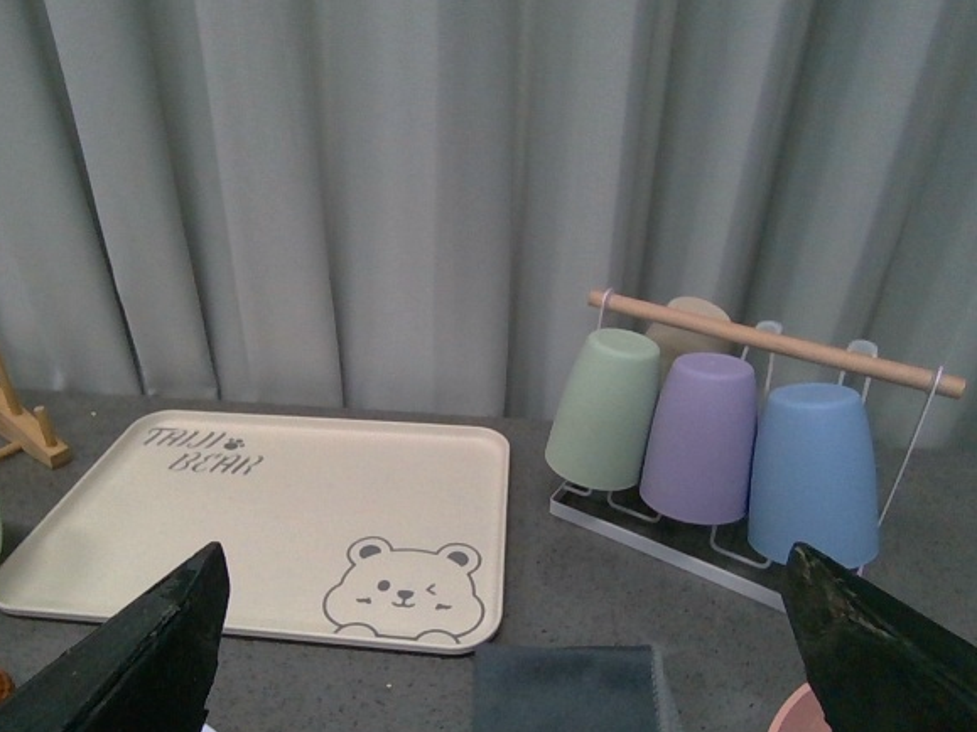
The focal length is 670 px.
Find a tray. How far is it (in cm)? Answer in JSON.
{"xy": [287, 505], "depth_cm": 57.9}
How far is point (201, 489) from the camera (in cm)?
59.9
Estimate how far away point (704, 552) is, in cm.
51.1
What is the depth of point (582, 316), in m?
0.650
